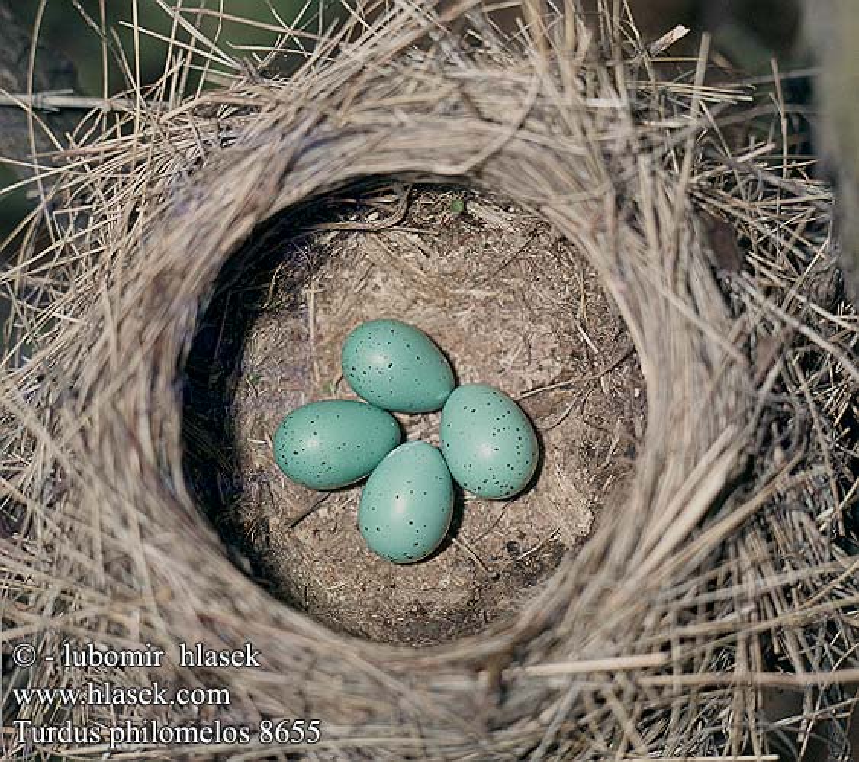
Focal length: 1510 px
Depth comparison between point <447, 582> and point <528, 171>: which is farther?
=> point <447, 582>
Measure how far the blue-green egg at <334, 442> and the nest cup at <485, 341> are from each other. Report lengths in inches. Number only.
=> 1.7
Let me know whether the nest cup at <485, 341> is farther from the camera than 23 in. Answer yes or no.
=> no
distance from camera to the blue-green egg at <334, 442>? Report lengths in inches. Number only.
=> 12.0
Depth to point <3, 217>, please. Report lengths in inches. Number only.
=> 13.4
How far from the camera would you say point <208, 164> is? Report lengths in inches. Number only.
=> 11.1
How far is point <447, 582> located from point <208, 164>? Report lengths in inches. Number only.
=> 4.0
